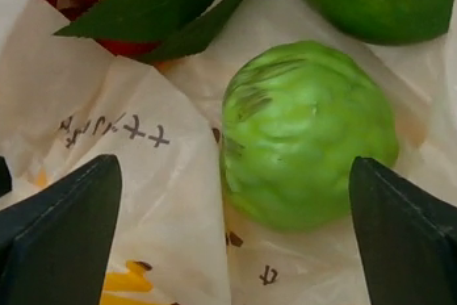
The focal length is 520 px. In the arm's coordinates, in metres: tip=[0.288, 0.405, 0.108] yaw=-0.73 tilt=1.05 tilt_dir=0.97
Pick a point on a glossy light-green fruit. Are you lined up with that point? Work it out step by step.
Glossy light-green fruit: pixel (306, 112)
Going straight down, the gripper lands at: (265, 171)
Error right in the image ≈ 0.017 m
Error up in the image ≈ 0.023 m
Image right, in the arm's axes = (cos(yaw), sin(yaw)) = (cos(-0.73), sin(-0.73)) = (0.745, -0.667)
Image up, in the arm's axes = (-sin(yaw), cos(yaw)) = (0.667, 0.745)
Move = error right · image right + error up · image up = 0.017 · (0.745, -0.667) + 0.023 · (0.667, 0.745) = (0.028, 0.006) m
Target = tip + move = (0.288, 0.405) + (0.028, 0.006) = (0.316, 0.411) m
Length of the move = √(0.028² + 0.006²) = 0.029 m
Lined up (within 0.02 m)? 0.029 ≥ 0.02, so no
